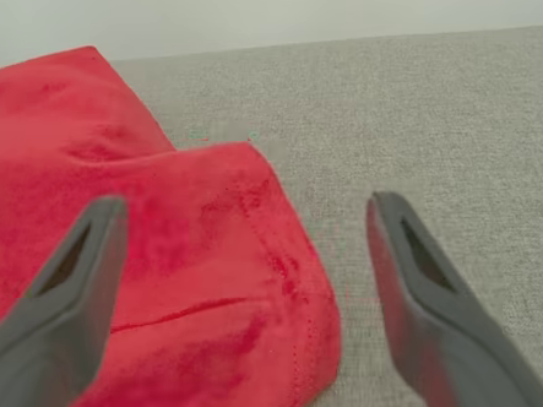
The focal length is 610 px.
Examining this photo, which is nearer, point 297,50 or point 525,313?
point 525,313

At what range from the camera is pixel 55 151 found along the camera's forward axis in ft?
0.759

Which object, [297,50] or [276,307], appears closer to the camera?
[276,307]

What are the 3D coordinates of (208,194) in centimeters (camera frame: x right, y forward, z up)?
(-2.3, 22.6, 0.4)

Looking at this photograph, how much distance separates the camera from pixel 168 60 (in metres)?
0.427

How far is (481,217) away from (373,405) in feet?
0.316

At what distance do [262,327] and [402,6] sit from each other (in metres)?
0.476

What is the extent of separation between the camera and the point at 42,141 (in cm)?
23.7

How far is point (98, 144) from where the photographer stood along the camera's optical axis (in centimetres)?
23.9

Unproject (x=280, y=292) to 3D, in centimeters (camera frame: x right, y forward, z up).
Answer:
(0.3, 20.7, -3.0)

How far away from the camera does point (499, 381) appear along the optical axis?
7.4 centimetres

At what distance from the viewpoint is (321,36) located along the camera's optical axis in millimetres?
614

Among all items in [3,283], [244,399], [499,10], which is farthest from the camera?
[499,10]

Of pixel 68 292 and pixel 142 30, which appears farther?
pixel 142 30

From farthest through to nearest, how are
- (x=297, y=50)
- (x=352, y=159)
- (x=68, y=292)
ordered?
(x=297, y=50)
(x=352, y=159)
(x=68, y=292)

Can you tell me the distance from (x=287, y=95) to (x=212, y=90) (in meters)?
0.048

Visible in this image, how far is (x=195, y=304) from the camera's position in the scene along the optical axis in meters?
0.202

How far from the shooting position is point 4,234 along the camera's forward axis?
213 millimetres

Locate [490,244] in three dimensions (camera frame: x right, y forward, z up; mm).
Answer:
(84, 230, -16)

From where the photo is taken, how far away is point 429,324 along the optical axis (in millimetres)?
84

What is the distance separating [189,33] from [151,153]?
411mm

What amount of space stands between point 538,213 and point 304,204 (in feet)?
0.310

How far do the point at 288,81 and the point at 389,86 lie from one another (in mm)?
61
